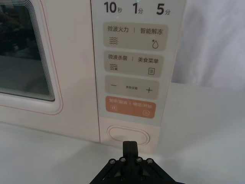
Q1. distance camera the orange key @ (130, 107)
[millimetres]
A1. Its depth is about 180 millimetres.

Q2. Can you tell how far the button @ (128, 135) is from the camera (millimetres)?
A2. It's about 205 millimetres away.

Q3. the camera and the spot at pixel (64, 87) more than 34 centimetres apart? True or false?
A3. False.

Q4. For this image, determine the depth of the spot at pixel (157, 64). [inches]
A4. 5.8 inches from the camera.

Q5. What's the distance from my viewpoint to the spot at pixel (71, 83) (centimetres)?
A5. Depth: 18.4 centimetres.

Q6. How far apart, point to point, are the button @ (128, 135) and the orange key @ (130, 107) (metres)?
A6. It comes to 0.047 metres.

